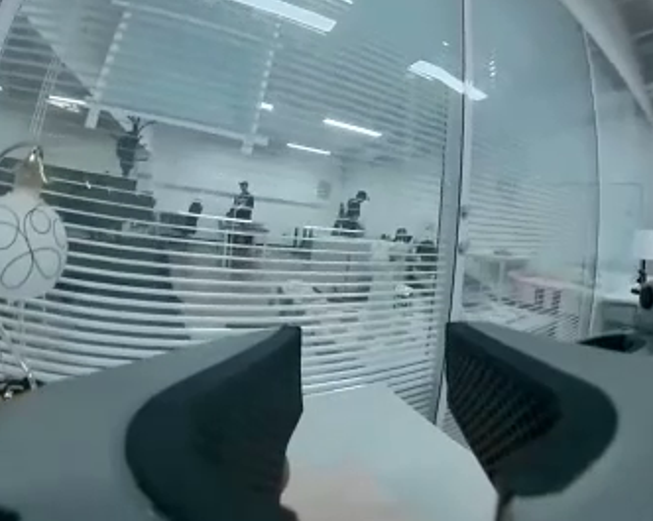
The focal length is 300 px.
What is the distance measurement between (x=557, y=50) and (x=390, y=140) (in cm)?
112.3

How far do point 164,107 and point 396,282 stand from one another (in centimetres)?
62.2

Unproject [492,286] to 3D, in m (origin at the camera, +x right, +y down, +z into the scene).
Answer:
(0.491, 0.096, 0.820)

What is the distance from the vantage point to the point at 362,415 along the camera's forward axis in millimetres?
575

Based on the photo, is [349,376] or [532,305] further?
[532,305]

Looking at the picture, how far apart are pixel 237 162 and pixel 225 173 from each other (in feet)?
0.105

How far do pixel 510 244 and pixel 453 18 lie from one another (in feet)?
2.427

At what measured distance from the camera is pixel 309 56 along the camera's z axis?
0.538 m

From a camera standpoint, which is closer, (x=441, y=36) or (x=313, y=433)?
(x=313, y=433)

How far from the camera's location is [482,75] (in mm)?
695

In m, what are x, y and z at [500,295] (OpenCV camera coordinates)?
(0.532, 0.132, 0.844)

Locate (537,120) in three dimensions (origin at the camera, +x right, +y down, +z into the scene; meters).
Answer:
(0.774, -0.483, 0.831)

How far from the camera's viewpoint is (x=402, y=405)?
23.90 inches

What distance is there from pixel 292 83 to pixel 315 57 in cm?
8.4

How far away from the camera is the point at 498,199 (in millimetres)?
778

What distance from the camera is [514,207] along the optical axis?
2.678ft

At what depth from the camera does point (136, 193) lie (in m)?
0.486

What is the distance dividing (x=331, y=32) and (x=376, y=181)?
0.366 meters

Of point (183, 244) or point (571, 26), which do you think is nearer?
point (183, 244)

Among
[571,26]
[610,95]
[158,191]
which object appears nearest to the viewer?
[158,191]

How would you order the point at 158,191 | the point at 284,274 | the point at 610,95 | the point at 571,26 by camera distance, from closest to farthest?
the point at 158,191 → the point at 284,274 → the point at 571,26 → the point at 610,95

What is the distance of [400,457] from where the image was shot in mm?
458

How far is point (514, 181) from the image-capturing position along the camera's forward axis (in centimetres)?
80.4
